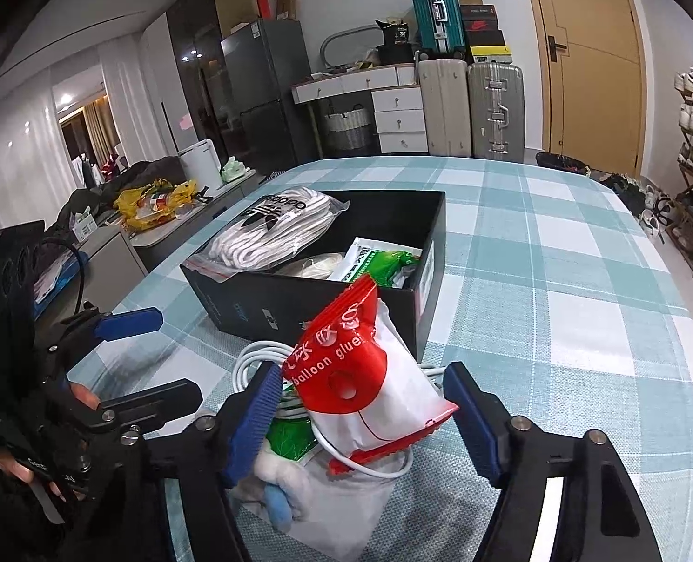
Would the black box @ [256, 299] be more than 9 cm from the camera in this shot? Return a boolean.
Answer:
true
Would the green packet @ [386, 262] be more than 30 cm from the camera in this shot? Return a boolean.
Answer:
false
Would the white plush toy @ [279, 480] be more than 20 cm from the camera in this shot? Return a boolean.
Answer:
false
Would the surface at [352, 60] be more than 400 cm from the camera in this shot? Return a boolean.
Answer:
false
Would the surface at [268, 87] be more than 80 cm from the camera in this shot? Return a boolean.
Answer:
true
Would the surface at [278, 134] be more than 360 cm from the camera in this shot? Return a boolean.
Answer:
false
